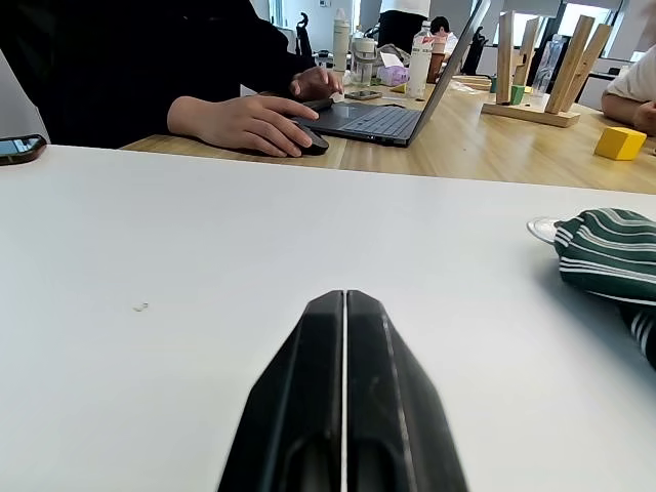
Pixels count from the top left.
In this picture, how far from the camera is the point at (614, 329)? About 18.2 cm.
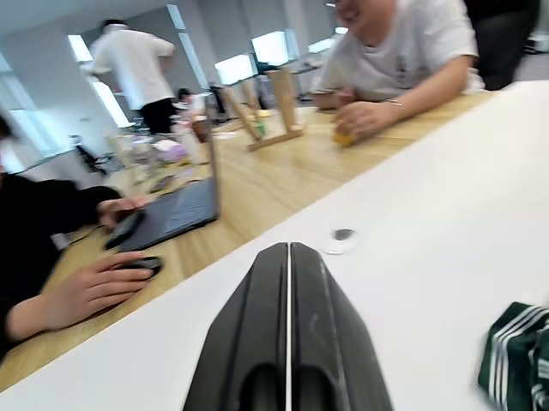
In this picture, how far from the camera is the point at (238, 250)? About 38.4 cm.
